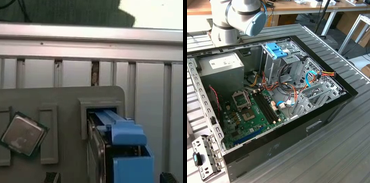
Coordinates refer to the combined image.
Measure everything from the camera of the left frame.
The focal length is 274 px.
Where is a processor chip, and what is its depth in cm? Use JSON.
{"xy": [21, 133], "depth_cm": 26.9}
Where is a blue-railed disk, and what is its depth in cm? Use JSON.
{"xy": [123, 135], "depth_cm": 13.4}
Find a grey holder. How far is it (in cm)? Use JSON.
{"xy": [76, 97], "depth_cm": 28.5}
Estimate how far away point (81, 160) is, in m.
0.283
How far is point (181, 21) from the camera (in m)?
1.182
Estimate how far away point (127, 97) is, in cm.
29.7
